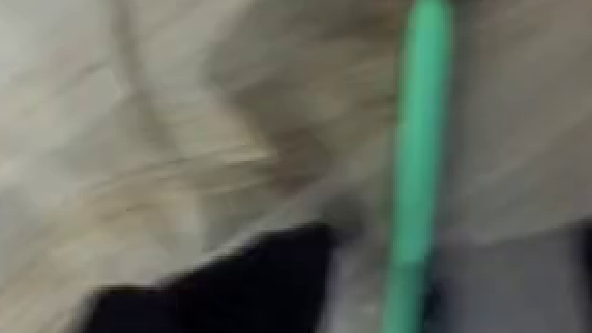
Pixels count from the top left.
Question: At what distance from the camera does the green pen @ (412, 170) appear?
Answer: 18.7 centimetres.

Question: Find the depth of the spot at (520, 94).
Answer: 18.3 centimetres.

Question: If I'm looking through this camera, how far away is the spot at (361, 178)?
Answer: 20.0 centimetres.

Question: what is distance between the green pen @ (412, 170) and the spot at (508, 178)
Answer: 2.6 centimetres.

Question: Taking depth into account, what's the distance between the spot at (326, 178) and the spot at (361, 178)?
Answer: 0.9 centimetres.

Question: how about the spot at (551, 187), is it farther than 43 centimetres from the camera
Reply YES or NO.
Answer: NO.

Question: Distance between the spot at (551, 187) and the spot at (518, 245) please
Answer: 1.9 centimetres.

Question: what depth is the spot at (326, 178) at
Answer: 20.2 centimetres.

